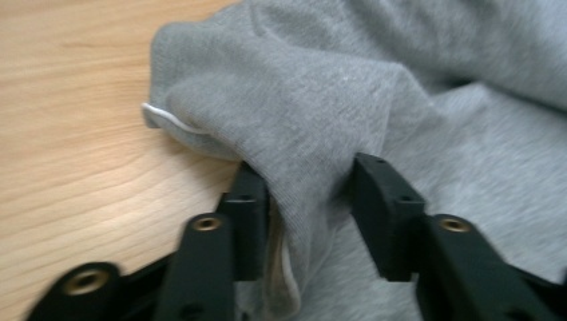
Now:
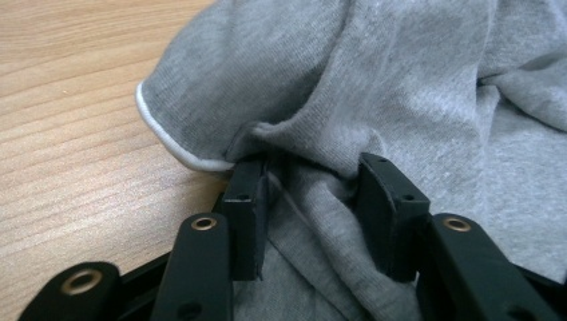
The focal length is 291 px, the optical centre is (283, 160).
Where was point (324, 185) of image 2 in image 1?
hidden
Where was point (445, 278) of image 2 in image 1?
on the gripper
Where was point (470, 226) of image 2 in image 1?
on the gripper
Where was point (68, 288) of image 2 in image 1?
on the gripper
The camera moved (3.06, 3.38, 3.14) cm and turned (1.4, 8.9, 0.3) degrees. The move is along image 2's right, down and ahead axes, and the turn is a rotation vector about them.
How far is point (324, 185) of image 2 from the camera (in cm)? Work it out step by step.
Match in image 1: hidden, so can't triangulate
Estimated depth ~ 9.4 cm
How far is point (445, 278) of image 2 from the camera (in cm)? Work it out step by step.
Match in image 1: it moves with the camera, so can't triangulate
Estimated depth ~ 5.9 cm
